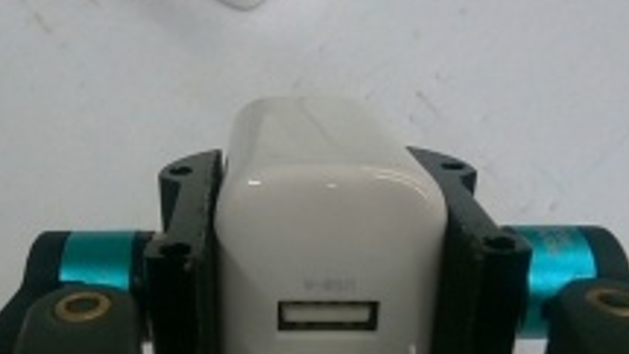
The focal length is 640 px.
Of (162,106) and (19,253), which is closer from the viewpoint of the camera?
(19,253)

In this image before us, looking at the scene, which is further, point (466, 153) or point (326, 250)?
point (466, 153)

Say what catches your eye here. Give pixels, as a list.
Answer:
- white USB charger (323, 291)

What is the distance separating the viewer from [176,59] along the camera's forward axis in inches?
10.27

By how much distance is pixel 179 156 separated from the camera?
0.245 metres

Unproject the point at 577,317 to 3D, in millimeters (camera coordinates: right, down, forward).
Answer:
(29, 16, 73)

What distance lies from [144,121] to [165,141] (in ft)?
0.041

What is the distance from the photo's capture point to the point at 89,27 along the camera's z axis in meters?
0.265

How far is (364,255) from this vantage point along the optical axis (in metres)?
0.082

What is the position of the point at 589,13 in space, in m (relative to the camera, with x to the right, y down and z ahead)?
(0.111, -0.066, 0.275)

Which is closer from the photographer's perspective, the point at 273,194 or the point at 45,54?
the point at 273,194

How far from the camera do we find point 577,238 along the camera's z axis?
0.088 meters

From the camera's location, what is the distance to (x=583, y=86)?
262 millimetres

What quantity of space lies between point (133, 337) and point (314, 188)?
0.029 m

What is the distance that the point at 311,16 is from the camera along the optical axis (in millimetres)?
271

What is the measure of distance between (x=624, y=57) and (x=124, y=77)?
0.655ft

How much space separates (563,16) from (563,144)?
2.26 inches

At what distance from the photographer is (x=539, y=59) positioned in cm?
26.6
